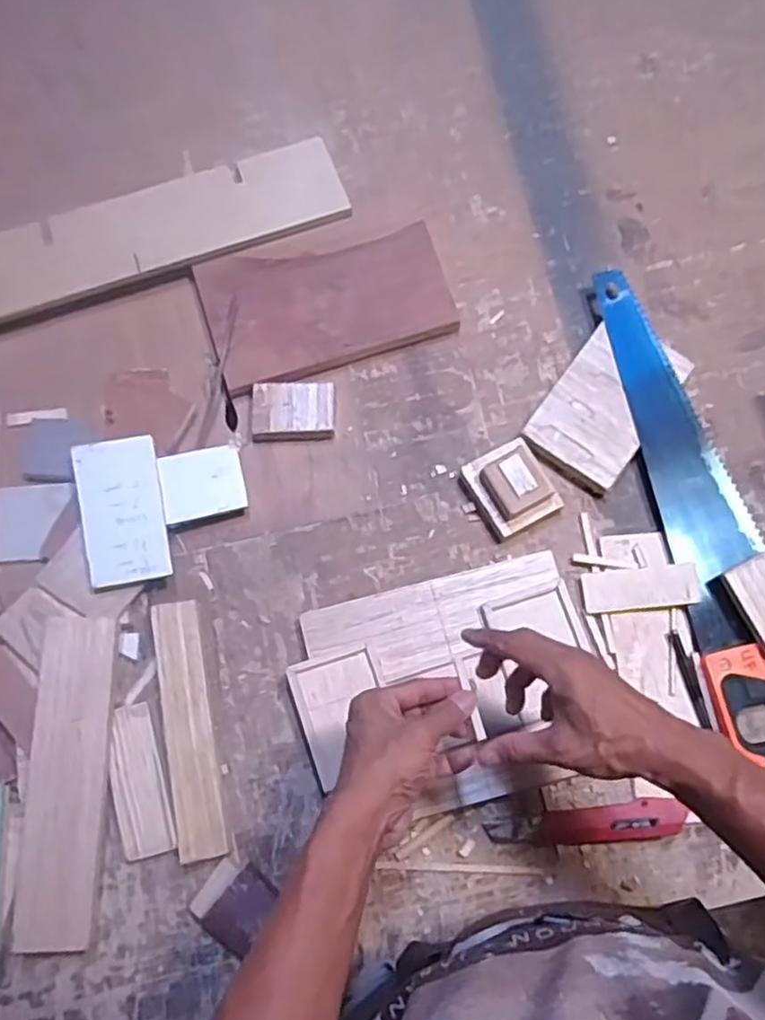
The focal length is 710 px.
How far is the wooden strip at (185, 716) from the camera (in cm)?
62.6
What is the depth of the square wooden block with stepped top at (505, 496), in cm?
67.1
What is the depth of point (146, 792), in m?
0.616
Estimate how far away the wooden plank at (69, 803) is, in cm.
60.4
